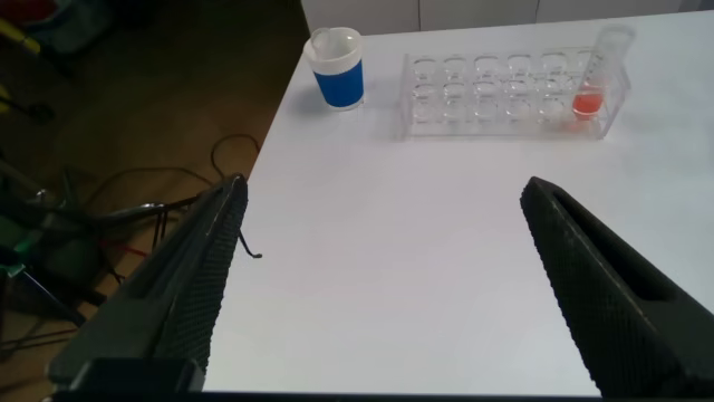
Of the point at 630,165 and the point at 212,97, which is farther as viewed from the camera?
the point at 212,97

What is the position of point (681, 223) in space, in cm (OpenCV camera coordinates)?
(31.9, 2.3, 34.4)

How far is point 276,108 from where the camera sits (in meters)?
1.818

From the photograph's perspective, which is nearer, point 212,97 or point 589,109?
point 589,109

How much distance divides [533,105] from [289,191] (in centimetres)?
30.8

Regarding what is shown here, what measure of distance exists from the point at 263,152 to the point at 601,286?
47.4 centimetres

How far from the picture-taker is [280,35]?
222.3 cm

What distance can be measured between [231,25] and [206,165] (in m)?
1.266

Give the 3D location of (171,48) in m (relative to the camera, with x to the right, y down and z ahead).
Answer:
(-1.201, -1.014, 2.404)

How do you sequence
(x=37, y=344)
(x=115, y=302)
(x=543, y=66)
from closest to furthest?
(x=115, y=302) → (x=543, y=66) → (x=37, y=344)

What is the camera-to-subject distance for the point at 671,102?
427 mm

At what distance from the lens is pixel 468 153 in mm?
441

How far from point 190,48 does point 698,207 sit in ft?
8.613

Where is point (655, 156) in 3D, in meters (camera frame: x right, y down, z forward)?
(0.333, -0.047, 0.389)

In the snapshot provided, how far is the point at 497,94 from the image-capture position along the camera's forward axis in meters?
0.407

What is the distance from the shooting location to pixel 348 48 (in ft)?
1.564

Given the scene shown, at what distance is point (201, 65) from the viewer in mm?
2204

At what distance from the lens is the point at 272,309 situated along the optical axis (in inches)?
14.80

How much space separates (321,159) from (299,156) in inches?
1.31

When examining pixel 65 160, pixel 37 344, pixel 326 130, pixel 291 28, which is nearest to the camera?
pixel 326 130

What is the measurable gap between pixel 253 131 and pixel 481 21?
3.583ft

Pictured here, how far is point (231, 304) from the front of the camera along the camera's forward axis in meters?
0.389

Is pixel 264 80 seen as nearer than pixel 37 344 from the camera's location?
No
